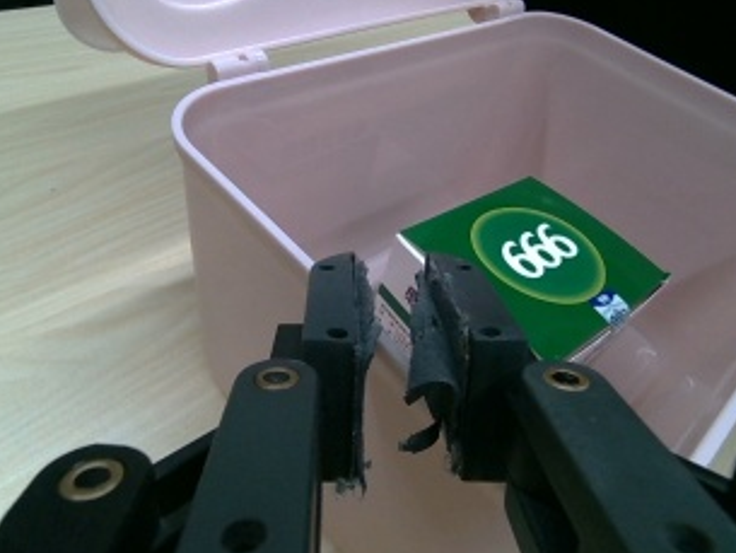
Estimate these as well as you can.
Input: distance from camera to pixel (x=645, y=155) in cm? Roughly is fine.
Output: 26
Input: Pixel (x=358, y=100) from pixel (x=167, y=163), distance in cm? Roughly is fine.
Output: 17
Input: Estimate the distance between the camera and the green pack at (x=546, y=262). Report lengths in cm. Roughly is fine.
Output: 20
